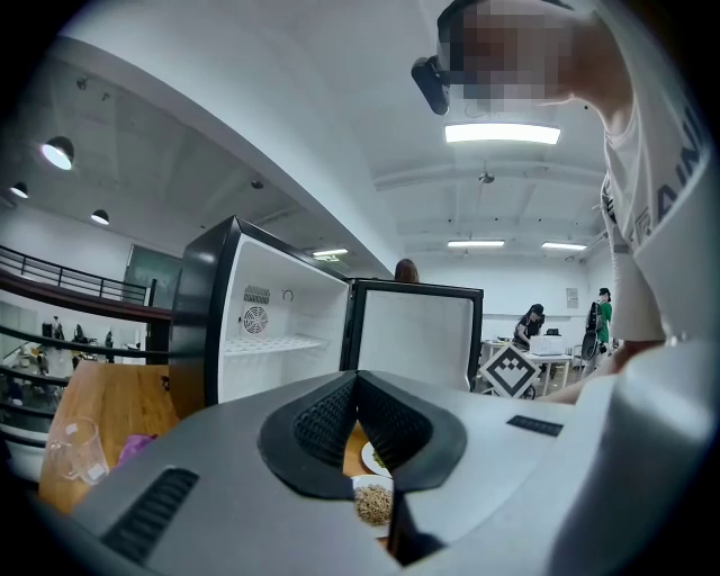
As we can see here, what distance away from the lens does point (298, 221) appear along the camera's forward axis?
374.3 cm

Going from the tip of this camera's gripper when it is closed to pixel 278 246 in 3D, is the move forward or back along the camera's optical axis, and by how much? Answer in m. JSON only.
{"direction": "forward", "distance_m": 0.190}

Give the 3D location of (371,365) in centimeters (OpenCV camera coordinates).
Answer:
(4.5, 23.5, 49.7)

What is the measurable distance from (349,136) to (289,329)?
106.21 inches

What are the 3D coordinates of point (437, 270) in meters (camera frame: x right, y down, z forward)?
(2.390, -0.549, 4.804)

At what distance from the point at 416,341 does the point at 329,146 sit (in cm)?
223.8

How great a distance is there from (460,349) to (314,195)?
165.9 centimetres

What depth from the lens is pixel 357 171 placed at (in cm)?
226.3

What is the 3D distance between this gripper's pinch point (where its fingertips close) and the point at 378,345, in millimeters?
416

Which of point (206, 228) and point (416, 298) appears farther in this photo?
point (206, 228)

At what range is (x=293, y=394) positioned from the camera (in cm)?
7.5

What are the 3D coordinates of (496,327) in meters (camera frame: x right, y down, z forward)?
(3.805, 1.067, 3.829)

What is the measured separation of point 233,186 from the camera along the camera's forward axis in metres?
2.442

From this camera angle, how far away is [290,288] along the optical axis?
1.948 feet

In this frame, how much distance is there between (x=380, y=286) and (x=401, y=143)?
105.90 inches

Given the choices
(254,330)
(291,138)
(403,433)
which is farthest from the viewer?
(291,138)

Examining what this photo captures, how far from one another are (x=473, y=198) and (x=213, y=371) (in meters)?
3.993

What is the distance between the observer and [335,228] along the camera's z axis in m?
2.057

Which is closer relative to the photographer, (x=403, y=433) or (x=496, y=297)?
(x=403, y=433)

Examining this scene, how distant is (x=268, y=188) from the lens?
2.618 meters

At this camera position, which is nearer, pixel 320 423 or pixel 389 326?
pixel 320 423

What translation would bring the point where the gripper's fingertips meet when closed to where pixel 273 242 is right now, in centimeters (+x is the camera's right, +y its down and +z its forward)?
(-16.0, -13.9, 17.9)

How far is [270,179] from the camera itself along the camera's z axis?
1212 millimetres

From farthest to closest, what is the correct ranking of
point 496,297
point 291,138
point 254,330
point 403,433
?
point 496,297
point 291,138
point 254,330
point 403,433

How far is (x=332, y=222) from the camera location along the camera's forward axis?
1.899 m

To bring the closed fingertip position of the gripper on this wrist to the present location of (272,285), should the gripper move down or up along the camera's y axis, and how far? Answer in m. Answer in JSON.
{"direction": "up", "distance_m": 0.065}

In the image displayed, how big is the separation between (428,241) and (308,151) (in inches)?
150.02
